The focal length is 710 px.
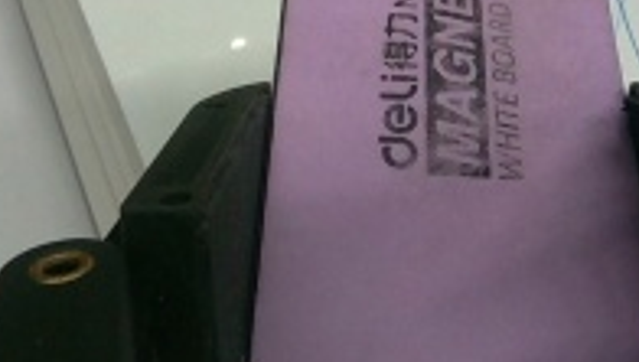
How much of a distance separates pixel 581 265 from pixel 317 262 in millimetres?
32

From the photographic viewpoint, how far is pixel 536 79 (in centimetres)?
9.4

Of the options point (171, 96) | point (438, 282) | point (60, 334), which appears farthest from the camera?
point (171, 96)

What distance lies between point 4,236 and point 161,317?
0.448ft

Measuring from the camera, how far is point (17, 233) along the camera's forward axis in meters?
0.197

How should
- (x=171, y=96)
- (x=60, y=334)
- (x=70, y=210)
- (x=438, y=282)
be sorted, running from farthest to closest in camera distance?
(x=171, y=96) > (x=70, y=210) > (x=438, y=282) > (x=60, y=334)

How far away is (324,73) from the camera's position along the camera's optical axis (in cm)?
9.5

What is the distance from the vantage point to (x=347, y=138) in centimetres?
9.1

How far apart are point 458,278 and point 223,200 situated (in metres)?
0.029

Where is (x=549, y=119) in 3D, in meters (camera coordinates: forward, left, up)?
(0.092, -0.031, 0.008)

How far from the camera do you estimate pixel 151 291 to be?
75 mm

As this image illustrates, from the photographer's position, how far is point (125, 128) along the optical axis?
0.213 metres

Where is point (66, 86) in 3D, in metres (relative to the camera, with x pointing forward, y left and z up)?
(0.219, 0.076, 0.029)

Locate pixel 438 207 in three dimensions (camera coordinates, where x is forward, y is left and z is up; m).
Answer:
(0.088, -0.015, -0.003)

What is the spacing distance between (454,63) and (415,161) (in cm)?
1.6

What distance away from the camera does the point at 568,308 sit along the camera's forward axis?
0.084 m

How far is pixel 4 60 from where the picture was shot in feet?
0.749

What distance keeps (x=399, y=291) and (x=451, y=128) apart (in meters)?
0.022

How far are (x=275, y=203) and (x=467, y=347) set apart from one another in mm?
29

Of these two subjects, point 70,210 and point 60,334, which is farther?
point 70,210

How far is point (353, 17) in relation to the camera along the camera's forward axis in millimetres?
98

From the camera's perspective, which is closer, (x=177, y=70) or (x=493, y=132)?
(x=493, y=132)

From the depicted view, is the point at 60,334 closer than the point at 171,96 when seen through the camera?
Yes
